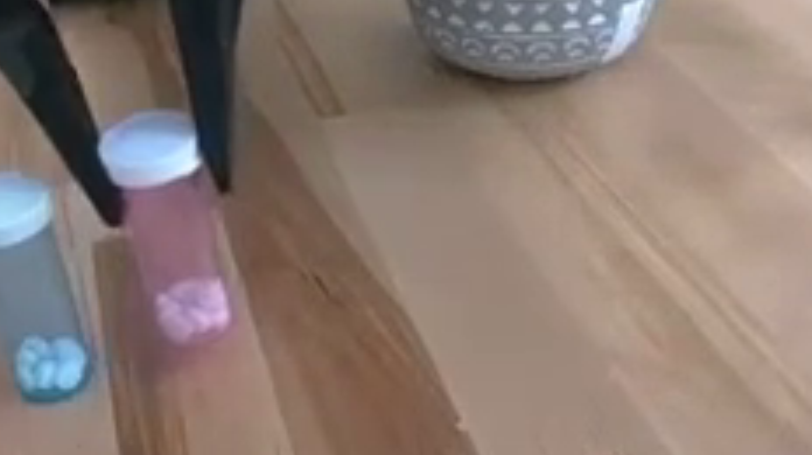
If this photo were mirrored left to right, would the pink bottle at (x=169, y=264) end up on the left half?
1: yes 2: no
2
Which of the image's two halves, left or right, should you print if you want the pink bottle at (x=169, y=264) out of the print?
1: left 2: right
2
